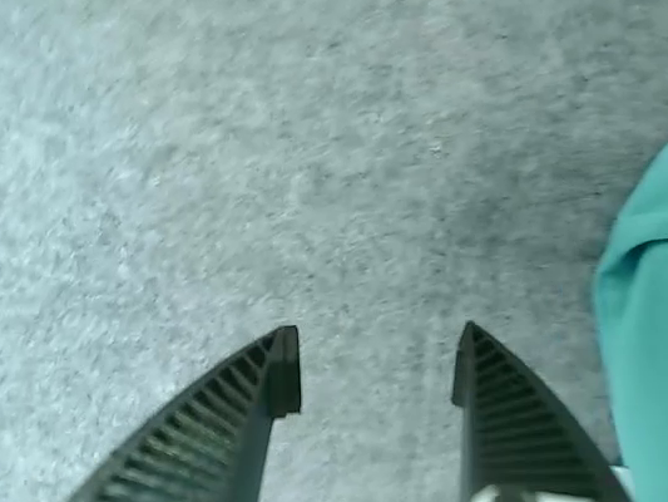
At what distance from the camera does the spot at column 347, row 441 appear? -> Around 23.7 cm.
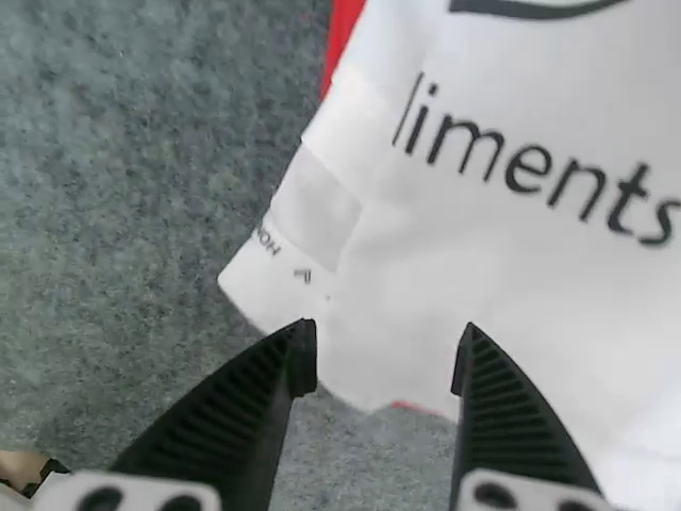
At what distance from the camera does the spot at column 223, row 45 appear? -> Around 16.2 cm.
